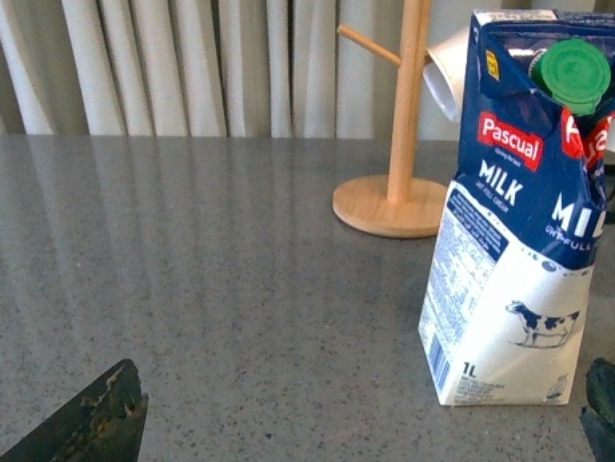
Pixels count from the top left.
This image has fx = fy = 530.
Q: Suppose I mirror this picture across its vertical axis. Would the carton @ 524,212 then appear on the right or left?
A: left
Q: Swinging the camera left or right: which one points it more at the carton @ 524,212?
A: right
